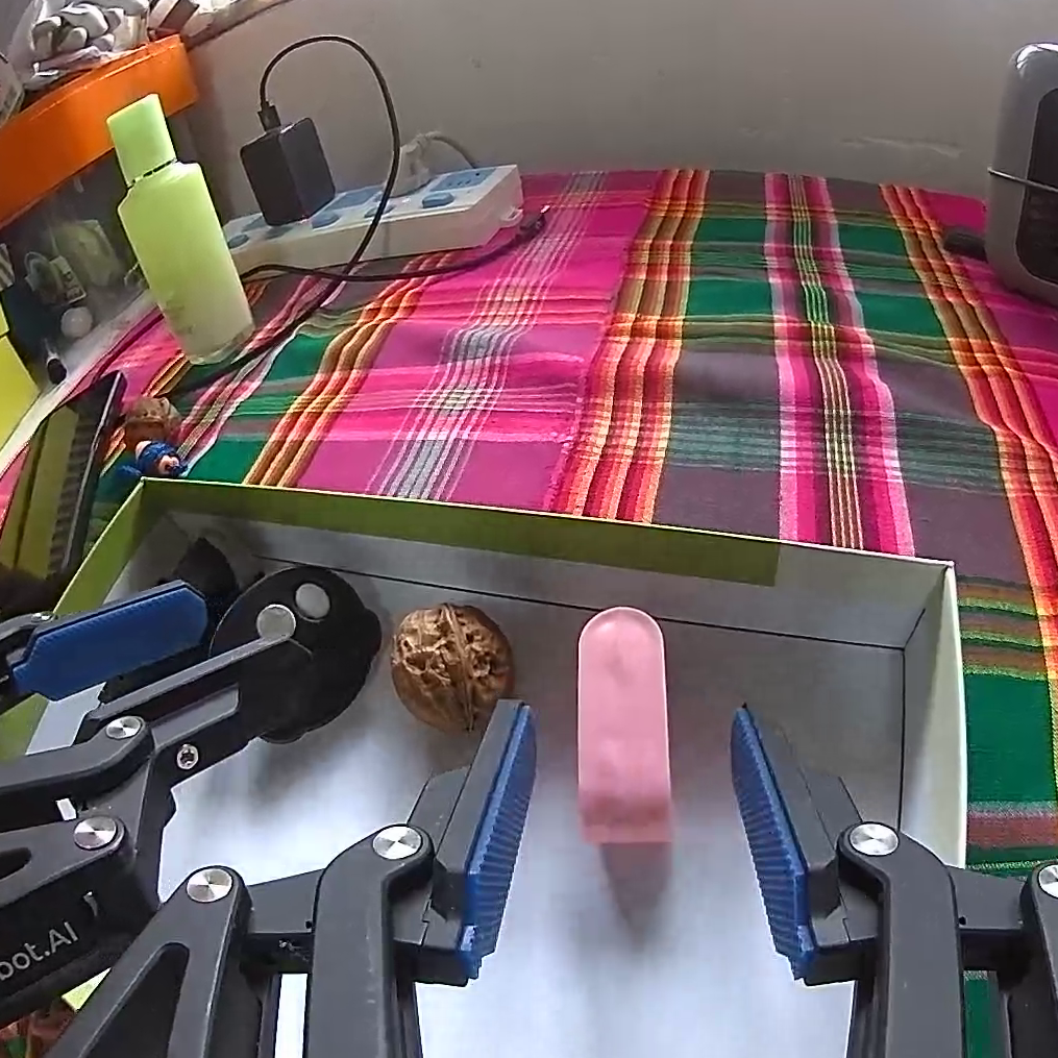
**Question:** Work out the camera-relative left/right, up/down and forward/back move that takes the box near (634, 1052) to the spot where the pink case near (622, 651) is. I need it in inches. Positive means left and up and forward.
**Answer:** 0.1, 3.1, 1.1

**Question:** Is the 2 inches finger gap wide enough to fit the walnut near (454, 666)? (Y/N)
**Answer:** Y.

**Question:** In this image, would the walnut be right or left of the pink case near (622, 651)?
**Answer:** left

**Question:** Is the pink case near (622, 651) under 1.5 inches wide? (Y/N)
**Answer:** Y.

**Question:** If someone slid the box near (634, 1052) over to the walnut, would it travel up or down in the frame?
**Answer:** up

